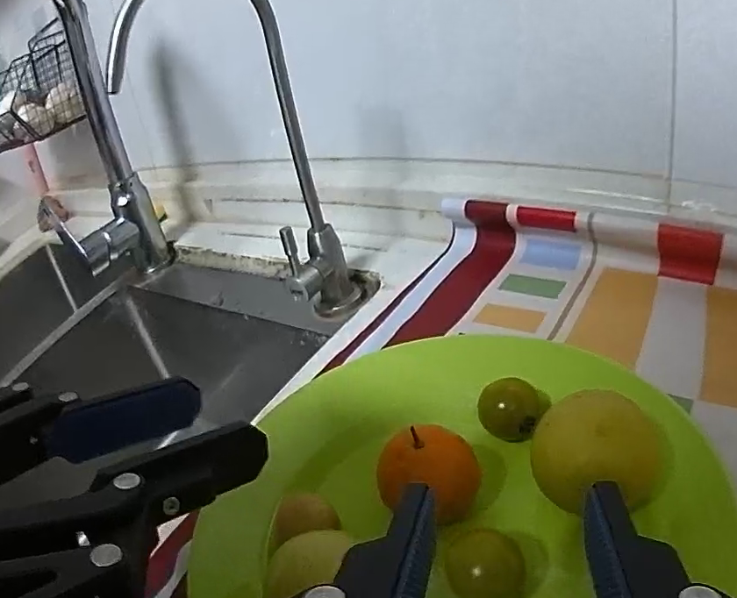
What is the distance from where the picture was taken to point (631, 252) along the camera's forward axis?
0.326 meters

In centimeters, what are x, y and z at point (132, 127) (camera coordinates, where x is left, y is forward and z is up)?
(31.5, 63.3, 22.1)

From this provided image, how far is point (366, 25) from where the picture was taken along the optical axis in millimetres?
374

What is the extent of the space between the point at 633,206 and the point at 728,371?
0.431ft

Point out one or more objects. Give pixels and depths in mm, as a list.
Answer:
- lime-green plate (704, 554): 147 mm
- big yellow-green fruit (594, 445): 169 mm

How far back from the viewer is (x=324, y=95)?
433 millimetres

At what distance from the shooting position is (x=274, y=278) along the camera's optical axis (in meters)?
0.465

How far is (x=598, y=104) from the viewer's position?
305 millimetres

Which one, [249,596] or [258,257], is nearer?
[249,596]

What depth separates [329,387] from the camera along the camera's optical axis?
0.269m

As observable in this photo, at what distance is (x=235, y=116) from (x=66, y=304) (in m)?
0.298

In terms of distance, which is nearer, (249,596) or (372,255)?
(249,596)

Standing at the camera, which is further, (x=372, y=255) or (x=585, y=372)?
(x=372, y=255)

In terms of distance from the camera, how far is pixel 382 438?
24.8 centimetres

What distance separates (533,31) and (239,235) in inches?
13.54

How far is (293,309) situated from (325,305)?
32 mm

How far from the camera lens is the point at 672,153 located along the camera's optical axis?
292mm

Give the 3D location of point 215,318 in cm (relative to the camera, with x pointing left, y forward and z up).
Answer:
(13.0, 44.6, -1.4)
